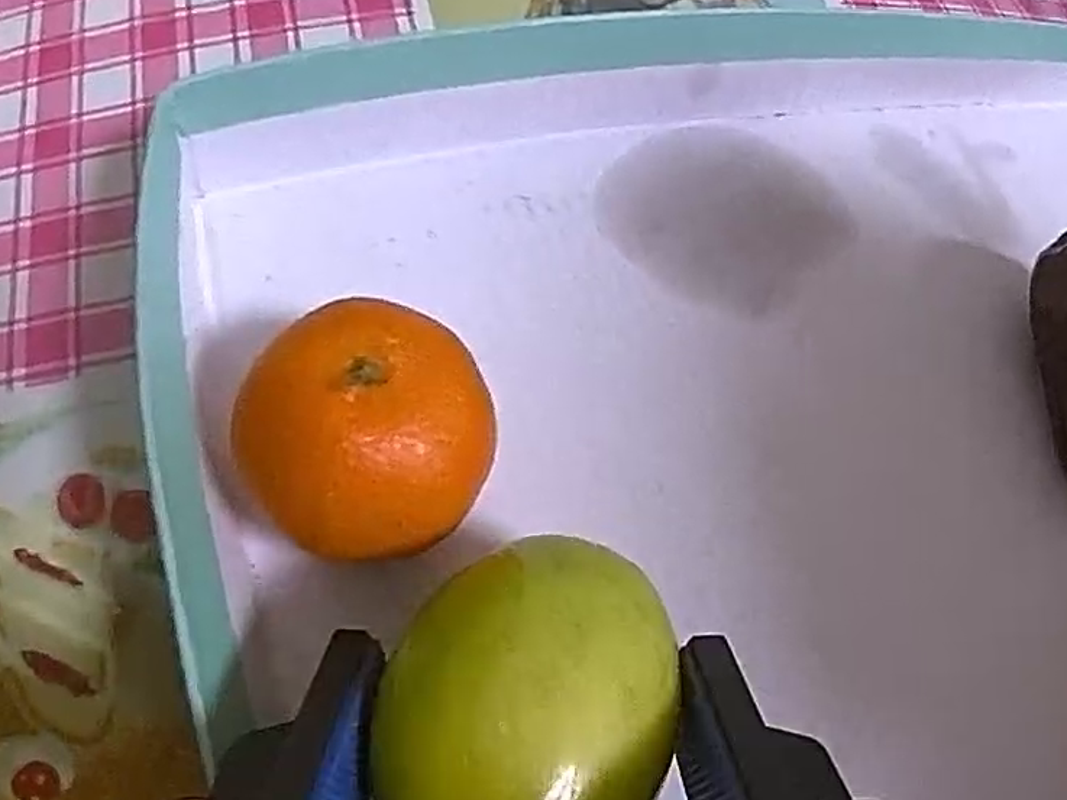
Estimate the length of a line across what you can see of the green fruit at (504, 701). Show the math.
Real size ≈ 3.5 cm
Edge pixels: (399, 645), (660, 785)
Size in the image = √((660 − 399)² + (785 − 645)²) = 296 px
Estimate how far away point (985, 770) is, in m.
0.135
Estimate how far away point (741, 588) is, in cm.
14.4
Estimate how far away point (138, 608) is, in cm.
13.1
